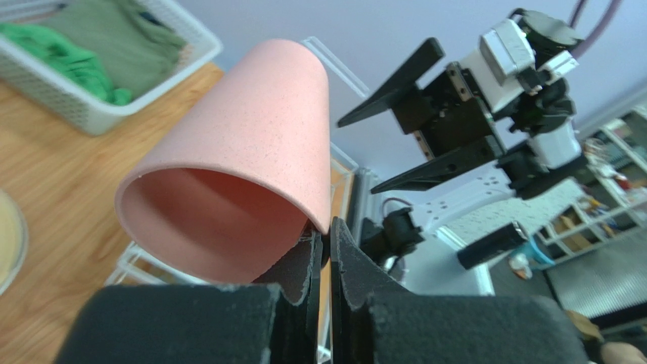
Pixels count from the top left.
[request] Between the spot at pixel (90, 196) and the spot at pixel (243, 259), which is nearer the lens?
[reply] The spot at pixel (243, 259)
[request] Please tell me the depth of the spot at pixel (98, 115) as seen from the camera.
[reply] 441 millimeters
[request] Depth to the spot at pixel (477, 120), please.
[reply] 302 millimeters
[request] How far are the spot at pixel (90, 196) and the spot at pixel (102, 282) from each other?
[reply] 124 millimeters
